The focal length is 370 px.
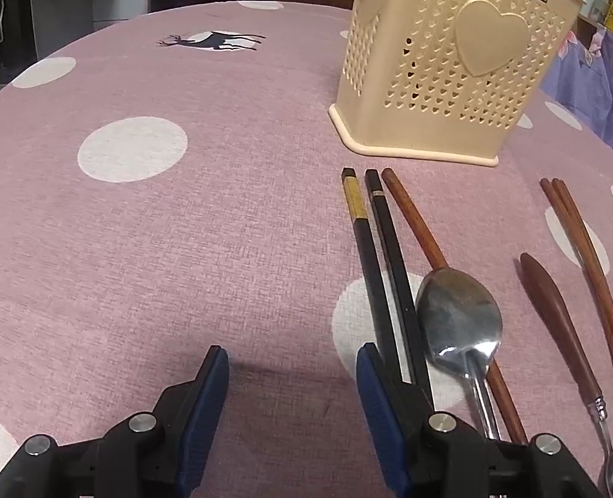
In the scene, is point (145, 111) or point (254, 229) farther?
point (145, 111)

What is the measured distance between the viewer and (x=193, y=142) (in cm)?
21.5

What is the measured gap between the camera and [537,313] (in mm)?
174

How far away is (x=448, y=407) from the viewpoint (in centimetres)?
13.4

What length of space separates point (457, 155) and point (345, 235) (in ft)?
0.428

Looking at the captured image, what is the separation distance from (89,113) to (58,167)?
0.213ft

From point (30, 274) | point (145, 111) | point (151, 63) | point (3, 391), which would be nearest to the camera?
point (3, 391)

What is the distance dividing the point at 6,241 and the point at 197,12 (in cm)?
41.3

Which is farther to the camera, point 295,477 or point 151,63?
point 151,63

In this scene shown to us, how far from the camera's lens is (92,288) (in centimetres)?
14.0

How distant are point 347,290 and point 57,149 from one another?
201 millimetres

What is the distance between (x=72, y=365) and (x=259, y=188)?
12.9cm

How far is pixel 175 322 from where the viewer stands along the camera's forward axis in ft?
0.456

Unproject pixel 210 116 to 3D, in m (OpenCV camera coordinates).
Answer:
(-0.066, -0.092, 0.238)

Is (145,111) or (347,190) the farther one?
(145,111)

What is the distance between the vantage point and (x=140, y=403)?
11.5 cm

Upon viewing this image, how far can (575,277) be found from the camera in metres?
0.201

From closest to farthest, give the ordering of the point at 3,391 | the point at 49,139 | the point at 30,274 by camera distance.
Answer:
the point at 3,391 → the point at 30,274 → the point at 49,139

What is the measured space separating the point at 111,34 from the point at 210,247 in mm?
357

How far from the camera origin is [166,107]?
0.238m

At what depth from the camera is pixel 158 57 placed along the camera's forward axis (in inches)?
11.69

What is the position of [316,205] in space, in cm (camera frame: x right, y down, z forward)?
(0.5, -2.3, 19.6)

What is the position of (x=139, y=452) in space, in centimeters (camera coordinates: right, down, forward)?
(-3.5, 4.2, 6.3)
